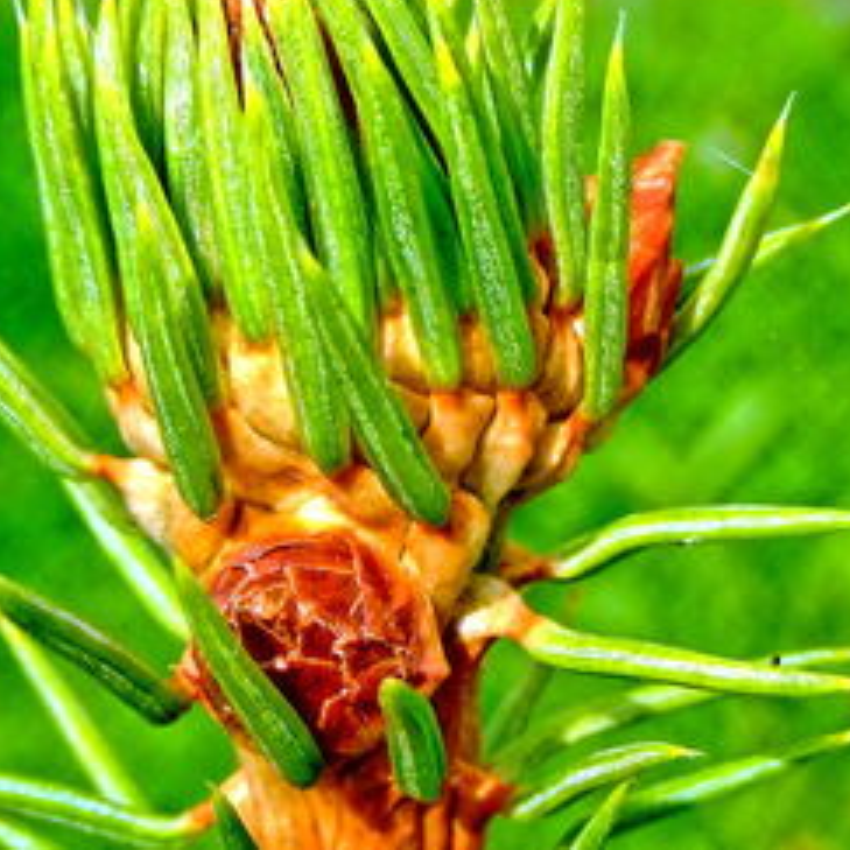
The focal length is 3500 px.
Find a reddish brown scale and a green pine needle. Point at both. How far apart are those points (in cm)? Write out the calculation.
Reddish brown scale: pixel (652, 264), depth ≈ 9.7 cm
Green pine needle: pixel (610, 246), depth ≈ 9.3 cm
Offset across the image ≈ 0.2 cm
Depth offset = 9.7 − 9.3 = 0.4 cm
Distance = √(offset across the image² + depth offset²) = √(0.2² + 0.4²) = 0.4 cm
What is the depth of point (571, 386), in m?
0.096
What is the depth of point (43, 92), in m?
0.095
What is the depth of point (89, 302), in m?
0.096
